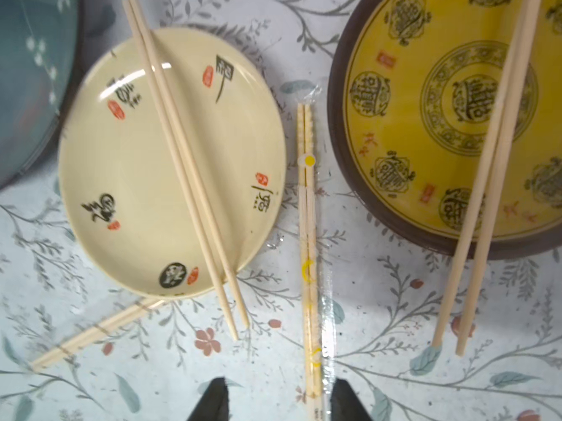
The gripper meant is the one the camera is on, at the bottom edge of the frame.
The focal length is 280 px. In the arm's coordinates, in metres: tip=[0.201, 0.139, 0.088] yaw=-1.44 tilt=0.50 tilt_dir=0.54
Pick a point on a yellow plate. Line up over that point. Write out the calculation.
Yellow plate: at (123, 199)
Going straight down, the gripper lands at: (308, 324)
Offset right in the picture ≈ -0.127 m
Offset up in the picture ≈ 0.072 m
Picture right, in the arm's axes = (cos(yaw), sin(yaw)) = (cos(-1.44), sin(-1.44)) = (0.130, -0.991)
Picture up, in the arm's axes = (-sin(yaw), cos(yaw)) = (0.991, 0.130)
Move = offset right × picture right + offset up × picture up = -0.127 × (0.130, -0.991) + 0.072 × (0.991, 0.130) = (0.055, 0.135) m
Goal = tip + move = (0.201, 0.139) + (0.055, 0.135) = (0.256, 0.274) m
Length of the move = √(0.055² + 0.135²) = 0.146 m
Lined up before the move (within 0.02 m)? 0.146 ≥ 0.02, so no
